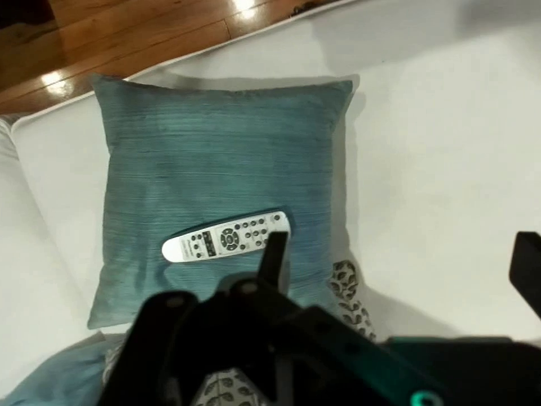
Q1. Would the remote make it through a 30 millimetres-wide passage? (Y/N)
A1. N

Q2. Need to know how long the remote is before moving on.
A2. Roughly 168 millimetres

Q3. Range to the remote?
A3. Roughly 536 millimetres

Q4. For the teal pillow at (x=221, y=154) and the white seat cushion at (x=23, y=306), whose distance to the camera is larger?
A4. The white seat cushion

